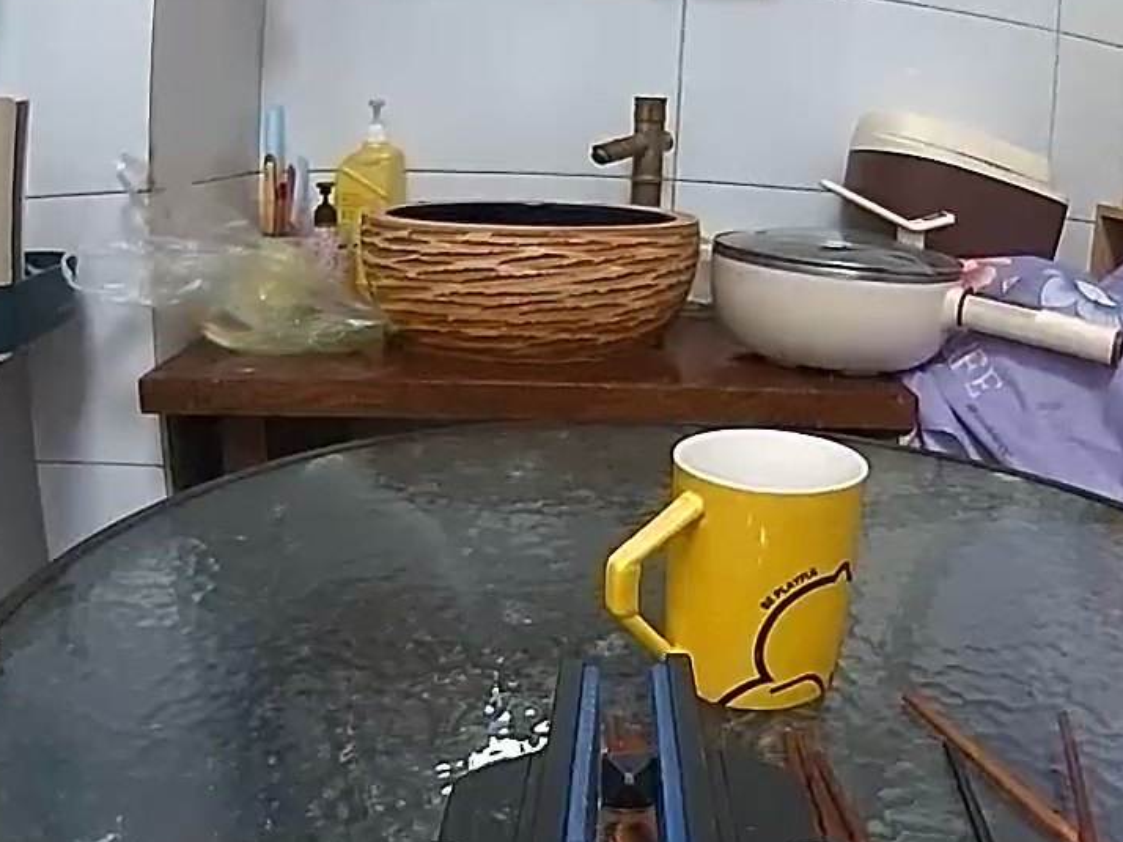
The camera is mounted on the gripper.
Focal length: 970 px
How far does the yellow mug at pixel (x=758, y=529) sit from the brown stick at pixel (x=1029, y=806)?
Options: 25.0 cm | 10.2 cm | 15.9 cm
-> 15.9 cm
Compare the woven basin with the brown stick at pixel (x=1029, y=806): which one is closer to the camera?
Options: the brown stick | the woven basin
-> the brown stick
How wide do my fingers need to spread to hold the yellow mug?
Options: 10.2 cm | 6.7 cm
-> 10.2 cm
